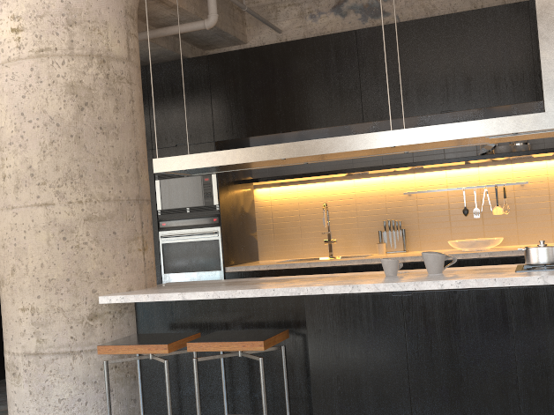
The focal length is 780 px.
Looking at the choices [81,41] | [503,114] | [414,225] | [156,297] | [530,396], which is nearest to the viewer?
[530,396]

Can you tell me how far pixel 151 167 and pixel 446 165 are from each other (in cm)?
290

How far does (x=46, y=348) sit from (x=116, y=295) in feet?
1.95

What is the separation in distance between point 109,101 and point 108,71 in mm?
200

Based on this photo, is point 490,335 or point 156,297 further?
point 156,297

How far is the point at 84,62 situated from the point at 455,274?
104 inches

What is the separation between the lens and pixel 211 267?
24.8 feet

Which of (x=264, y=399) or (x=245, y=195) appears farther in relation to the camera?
(x=245, y=195)

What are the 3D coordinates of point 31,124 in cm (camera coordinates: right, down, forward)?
(-157, -53, 492)

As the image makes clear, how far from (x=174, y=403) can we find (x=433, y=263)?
1.87 meters

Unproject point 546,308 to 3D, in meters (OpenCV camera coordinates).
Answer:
(1.34, 0.51, 4.01)

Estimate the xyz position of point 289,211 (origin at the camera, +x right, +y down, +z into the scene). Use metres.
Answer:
(0.13, 0.04, 8.37)

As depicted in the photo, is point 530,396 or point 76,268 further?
point 76,268

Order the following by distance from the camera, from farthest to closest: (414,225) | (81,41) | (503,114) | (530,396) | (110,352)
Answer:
(414,225) > (503,114) > (81,41) > (110,352) > (530,396)

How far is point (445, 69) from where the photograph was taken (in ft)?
22.5

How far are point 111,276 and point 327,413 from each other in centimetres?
165

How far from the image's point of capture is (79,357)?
4.88 metres

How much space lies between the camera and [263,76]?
7.39 m

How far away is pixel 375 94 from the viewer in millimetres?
7059

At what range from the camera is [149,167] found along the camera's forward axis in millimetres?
7761

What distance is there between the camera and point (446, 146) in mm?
4801

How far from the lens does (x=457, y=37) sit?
684 cm

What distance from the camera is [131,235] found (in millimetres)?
5137
